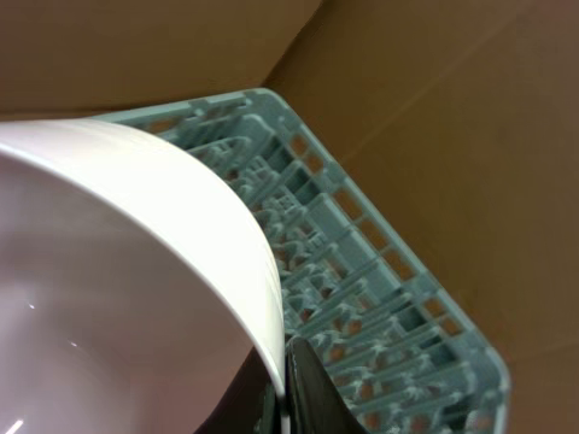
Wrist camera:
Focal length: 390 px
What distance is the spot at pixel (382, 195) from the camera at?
~22.9 inches
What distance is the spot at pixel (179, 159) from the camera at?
~4.3 inches
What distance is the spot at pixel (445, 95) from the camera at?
~19.6 inches
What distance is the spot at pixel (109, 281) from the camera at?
~5.4 inches
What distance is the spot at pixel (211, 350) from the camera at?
~5.2 inches
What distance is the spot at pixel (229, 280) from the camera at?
~3.2 inches
